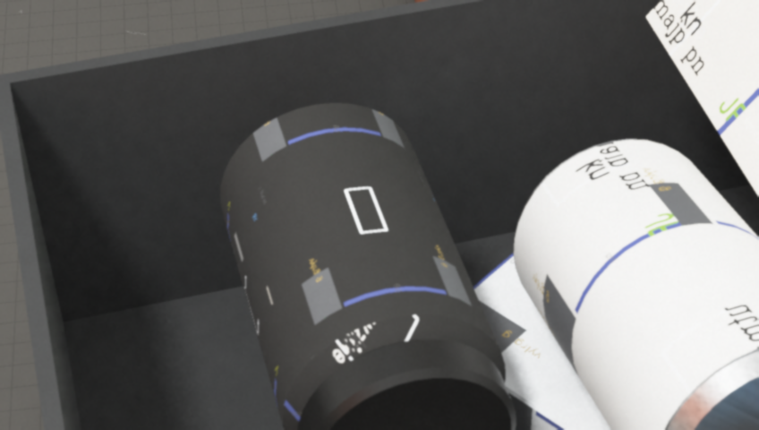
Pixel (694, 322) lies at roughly 427 mm from the camera.
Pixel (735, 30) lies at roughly 527 mm from the camera.
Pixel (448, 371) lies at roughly 452 mm from the camera.
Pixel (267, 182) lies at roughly 515 mm from the camera.
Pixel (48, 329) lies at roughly 470 mm from the camera.
